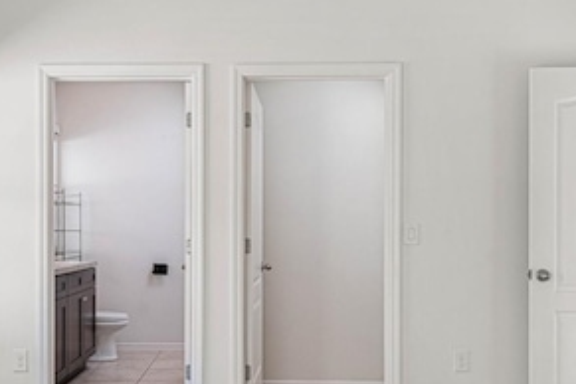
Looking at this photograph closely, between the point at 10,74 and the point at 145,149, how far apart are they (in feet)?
10.4

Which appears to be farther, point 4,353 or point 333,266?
point 333,266

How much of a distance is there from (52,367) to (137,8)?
2.02 meters

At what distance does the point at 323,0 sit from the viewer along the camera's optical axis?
14.2 ft

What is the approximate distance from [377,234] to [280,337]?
100cm

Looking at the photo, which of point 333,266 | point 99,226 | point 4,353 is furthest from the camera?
point 99,226

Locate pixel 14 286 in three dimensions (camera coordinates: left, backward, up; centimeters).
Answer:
(149, -412, -51)

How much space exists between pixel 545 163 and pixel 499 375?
45.1 inches

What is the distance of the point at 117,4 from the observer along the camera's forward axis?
4.25 meters

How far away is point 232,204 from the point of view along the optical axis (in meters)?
4.22

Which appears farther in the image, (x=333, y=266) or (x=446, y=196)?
(x=333, y=266)

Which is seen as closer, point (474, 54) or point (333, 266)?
point (474, 54)

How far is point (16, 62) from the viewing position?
4.20 m

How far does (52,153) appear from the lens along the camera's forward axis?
167 inches

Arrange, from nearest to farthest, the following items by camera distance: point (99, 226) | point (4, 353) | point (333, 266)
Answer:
point (4, 353) → point (333, 266) → point (99, 226)

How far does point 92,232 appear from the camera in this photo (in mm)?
7287

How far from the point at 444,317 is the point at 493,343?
30 cm

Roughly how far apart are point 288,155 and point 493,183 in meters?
1.69

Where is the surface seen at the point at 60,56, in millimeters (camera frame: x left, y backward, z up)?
(1245, -4210, 739)

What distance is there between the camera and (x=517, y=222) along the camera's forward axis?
428 centimetres

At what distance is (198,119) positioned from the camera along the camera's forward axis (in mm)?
4232

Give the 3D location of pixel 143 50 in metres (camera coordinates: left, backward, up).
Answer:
(0.79, -4.24, 0.77)

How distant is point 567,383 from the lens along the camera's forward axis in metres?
4.13
